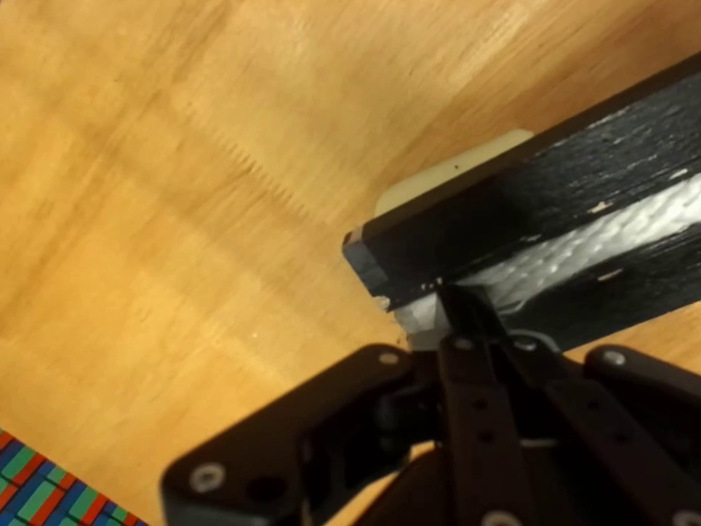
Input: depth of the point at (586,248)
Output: approx. 15.5 centimeters
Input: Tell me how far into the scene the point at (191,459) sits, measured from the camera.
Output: approx. 9.0 centimeters
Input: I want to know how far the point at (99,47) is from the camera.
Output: approx. 20.6 centimeters
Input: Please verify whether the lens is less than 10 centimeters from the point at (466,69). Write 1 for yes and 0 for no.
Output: 0
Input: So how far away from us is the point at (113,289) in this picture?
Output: approx. 25.2 centimeters
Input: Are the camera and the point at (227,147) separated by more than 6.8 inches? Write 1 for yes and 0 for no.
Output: 1
